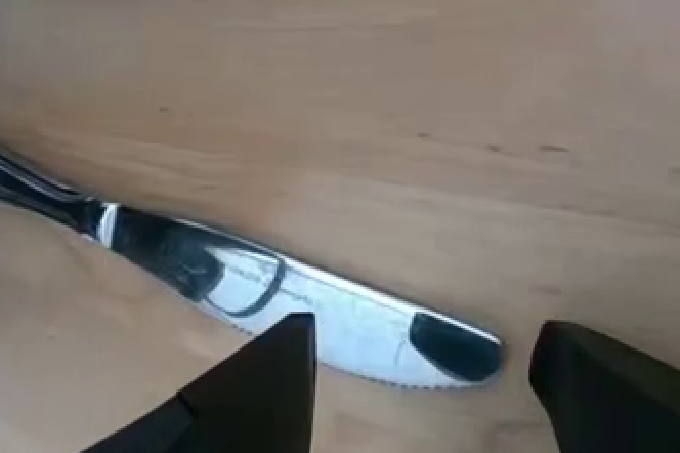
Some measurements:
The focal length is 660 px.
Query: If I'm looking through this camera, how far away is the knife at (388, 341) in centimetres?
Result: 10.5
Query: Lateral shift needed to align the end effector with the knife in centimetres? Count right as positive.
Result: -0.8
